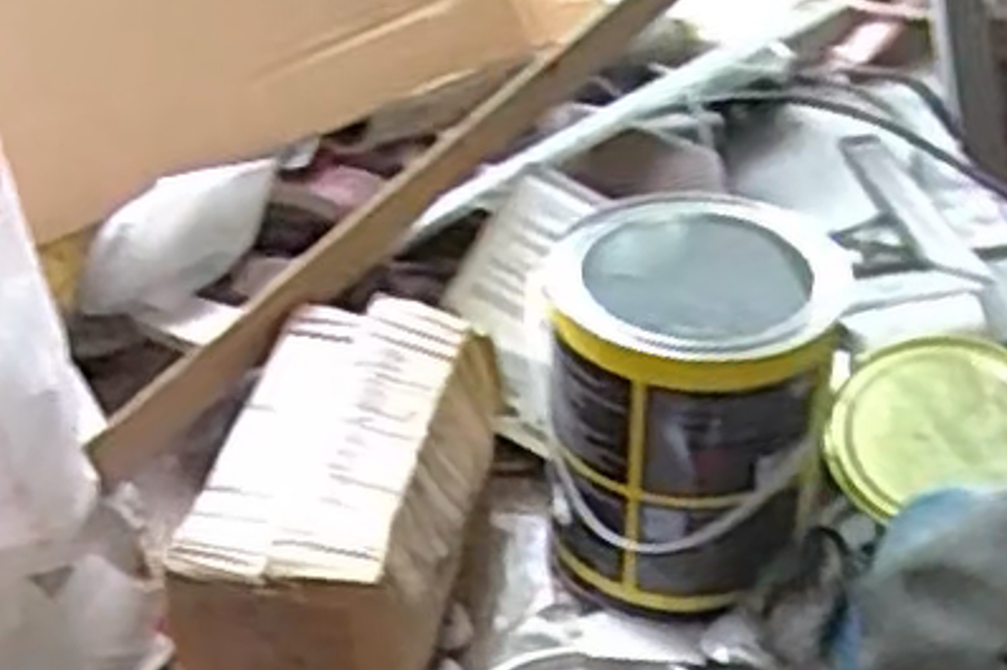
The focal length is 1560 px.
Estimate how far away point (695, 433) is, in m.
0.73
